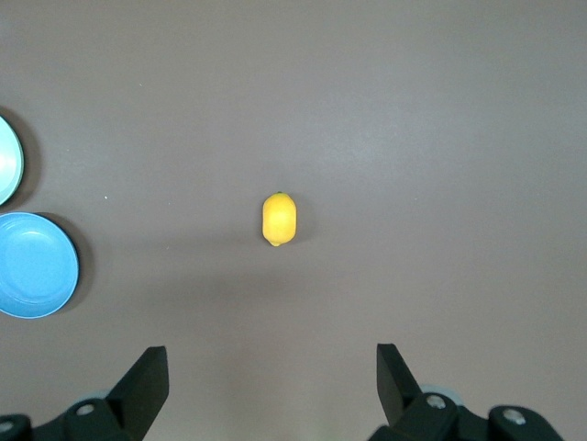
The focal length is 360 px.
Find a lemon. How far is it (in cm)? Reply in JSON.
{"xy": [280, 206], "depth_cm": 58.2}
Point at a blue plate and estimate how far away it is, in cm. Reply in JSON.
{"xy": [39, 266], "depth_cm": 65.4}
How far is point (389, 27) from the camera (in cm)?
59.4
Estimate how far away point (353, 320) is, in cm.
65.9
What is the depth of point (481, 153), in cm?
61.3
